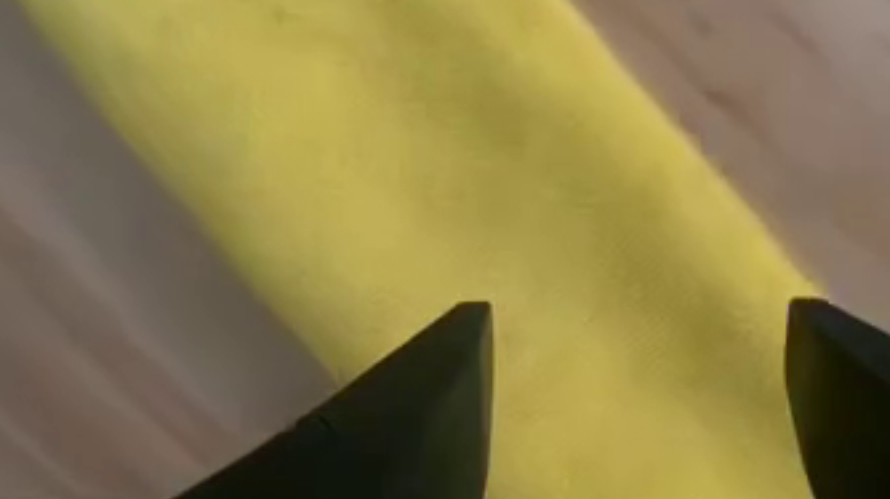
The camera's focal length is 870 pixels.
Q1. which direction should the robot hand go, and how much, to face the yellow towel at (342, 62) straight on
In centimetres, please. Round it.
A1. left 6 centimeters and up 1 centimeter

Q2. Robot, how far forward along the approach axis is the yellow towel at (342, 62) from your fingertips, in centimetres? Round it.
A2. 9 centimeters

